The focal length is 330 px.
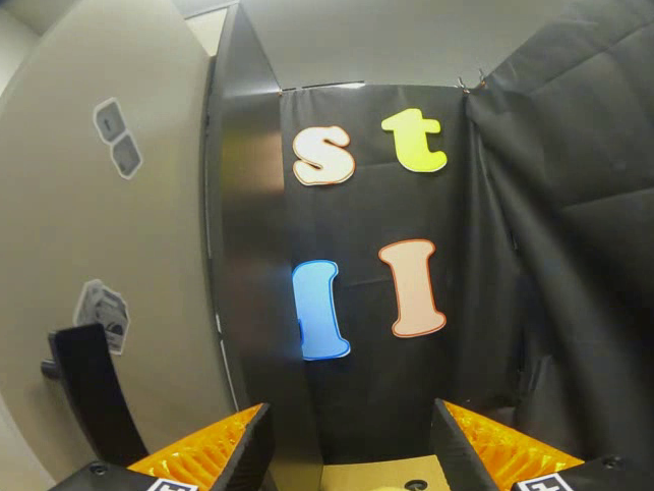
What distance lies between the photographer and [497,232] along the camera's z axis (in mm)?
882

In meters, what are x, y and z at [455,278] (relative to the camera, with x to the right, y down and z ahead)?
(0.387, 0.109, 0.923)

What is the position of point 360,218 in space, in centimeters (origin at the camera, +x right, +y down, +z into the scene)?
(9.6, -8.9, 93.3)

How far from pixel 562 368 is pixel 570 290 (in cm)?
23.2

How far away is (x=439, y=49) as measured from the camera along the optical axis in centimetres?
101.0

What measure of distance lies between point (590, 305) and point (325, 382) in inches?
28.06

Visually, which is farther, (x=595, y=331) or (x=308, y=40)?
(x=308, y=40)

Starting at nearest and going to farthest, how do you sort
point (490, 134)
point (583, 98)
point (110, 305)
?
point (110, 305), point (583, 98), point (490, 134)

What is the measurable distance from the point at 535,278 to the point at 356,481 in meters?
0.767

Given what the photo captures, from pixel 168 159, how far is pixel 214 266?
12.3 centimetres

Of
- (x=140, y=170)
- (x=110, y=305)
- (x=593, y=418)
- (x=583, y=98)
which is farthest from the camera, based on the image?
(x=583, y=98)

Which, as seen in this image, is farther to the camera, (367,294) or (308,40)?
(308,40)

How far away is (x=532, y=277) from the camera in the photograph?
2.494ft

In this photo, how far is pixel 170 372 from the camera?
0.200 metres

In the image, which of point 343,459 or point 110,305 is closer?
point 110,305

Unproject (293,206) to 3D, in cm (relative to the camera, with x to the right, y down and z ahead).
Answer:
(-9.6, -12.7, 91.8)

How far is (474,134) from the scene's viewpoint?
39.66 inches

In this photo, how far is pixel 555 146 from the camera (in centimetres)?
62.5

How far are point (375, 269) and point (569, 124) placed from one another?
2.257ft

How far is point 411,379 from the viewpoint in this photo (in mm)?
841

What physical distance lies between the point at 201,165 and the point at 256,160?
0.138 m

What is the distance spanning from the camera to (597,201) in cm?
50.5

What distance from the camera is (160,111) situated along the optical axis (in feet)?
0.737
